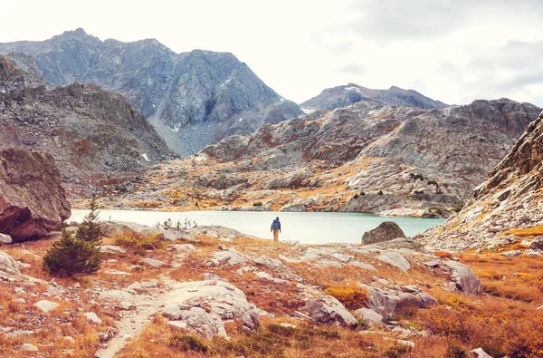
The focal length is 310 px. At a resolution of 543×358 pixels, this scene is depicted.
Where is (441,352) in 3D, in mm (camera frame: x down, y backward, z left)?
(7100, -12773, -6970)

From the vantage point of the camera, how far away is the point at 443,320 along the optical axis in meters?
16.1

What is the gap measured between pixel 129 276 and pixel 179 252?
23.8 feet

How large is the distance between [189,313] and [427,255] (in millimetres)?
29426

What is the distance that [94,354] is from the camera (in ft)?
30.5

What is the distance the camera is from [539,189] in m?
44.4

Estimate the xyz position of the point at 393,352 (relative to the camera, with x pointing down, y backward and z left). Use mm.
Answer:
(6909, -12430, -4865)

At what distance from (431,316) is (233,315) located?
36.3 feet

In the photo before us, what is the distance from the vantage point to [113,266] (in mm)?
19156

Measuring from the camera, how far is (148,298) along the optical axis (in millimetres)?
15070

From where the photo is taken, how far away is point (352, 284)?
69.5 ft

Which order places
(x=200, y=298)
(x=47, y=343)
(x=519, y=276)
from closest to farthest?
1. (x=47, y=343)
2. (x=200, y=298)
3. (x=519, y=276)

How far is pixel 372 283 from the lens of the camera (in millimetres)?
22766

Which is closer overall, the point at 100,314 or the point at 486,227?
the point at 100,314

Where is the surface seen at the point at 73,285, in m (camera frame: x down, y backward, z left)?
(4.92, -14.44, 9.18)

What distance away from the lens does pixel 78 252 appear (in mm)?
15930

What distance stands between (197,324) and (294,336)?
4.19 meters

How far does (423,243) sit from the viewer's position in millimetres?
52312

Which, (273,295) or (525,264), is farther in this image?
(525,264)

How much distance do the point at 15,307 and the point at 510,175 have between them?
69.5 m

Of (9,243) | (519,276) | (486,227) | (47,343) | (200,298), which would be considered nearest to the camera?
(47,343)

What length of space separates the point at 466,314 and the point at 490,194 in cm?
4895
